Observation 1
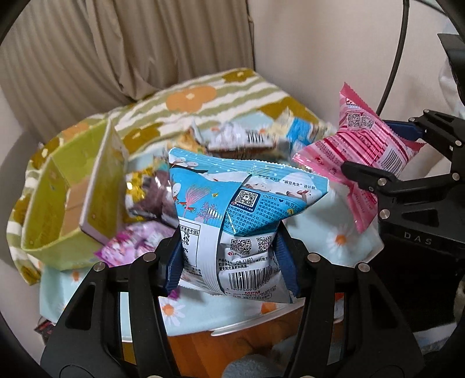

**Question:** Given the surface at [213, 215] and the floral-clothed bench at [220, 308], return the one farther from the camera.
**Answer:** The floral-clothed bench at [220, 308]

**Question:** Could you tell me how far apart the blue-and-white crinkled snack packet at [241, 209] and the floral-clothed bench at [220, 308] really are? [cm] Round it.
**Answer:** 20 centimetres

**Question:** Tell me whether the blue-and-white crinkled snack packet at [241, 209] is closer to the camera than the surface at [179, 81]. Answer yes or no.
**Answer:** Yes

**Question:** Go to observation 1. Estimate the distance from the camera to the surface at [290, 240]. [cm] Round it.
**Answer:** 8 centimetres

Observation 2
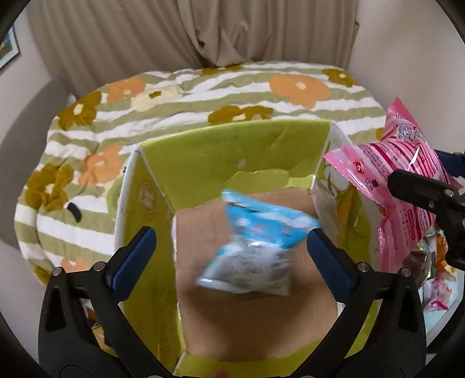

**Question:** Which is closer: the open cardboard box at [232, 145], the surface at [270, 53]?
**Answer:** The open cardboard box at [232, 145]

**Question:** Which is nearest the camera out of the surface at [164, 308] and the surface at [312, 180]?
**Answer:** The surface at [164, 308]

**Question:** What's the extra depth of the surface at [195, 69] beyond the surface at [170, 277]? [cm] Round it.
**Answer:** 83 centimetres

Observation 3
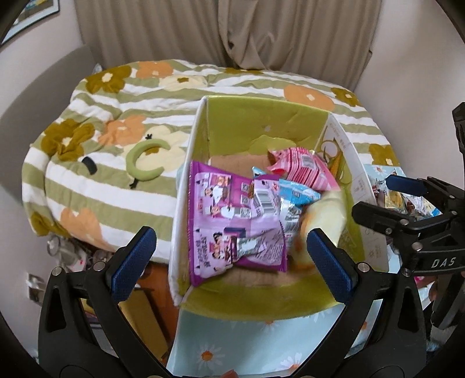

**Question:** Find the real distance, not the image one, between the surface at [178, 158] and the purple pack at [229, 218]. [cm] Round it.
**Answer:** 49 centimetres

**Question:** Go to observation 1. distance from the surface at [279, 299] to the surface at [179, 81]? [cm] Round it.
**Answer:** 156 centimetres

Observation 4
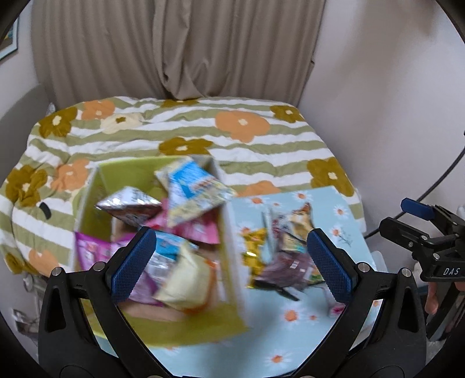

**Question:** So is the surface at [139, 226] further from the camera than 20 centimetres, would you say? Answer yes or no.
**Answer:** Yes

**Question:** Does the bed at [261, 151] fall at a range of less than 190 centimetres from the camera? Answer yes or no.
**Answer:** Yes

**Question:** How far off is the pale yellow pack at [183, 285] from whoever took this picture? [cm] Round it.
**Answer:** 22 centimetres

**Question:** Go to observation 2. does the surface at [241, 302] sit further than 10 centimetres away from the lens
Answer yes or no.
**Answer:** Yes

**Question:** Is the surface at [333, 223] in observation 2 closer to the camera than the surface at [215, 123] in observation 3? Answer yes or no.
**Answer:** Yes

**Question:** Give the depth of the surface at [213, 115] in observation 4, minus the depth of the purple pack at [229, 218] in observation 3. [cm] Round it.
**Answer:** 79 centimetres

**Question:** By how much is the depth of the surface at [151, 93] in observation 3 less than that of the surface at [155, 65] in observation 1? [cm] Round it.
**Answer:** 25 centimetres

